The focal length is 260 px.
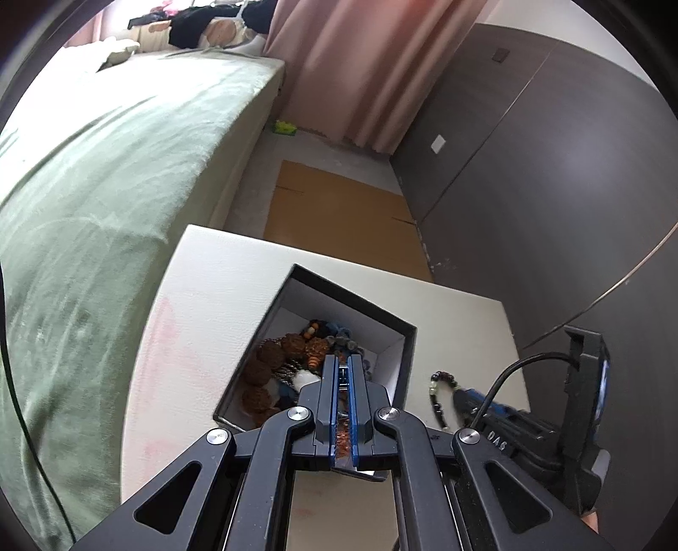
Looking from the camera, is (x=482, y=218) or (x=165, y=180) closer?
(x=165, y=180)

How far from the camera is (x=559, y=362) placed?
47.0 centimetres

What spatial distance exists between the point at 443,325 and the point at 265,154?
46.92 inches

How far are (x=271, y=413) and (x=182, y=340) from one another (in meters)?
0.088

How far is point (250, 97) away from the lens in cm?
49.8

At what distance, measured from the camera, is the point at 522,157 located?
0.623 m

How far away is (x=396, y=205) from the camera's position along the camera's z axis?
1.244 metres

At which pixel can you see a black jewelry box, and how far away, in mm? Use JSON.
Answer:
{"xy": [352, 297], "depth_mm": 187}

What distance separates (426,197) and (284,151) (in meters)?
0.747

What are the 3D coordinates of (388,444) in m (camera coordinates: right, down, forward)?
(0.014, 0.044, 0.067)

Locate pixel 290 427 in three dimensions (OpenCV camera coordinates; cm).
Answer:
(-1.5, 4.0, 6.9)

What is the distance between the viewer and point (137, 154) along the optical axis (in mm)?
251

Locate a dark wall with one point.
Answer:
[551, 170]

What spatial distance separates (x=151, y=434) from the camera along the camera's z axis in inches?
4.88

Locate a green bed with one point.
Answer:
[93,178]

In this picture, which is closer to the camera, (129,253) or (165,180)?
(129,253)

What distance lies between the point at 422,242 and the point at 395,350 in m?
1.030

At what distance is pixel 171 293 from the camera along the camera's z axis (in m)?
0.184

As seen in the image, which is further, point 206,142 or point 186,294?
point 206,142

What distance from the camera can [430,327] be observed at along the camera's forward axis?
0.903ft
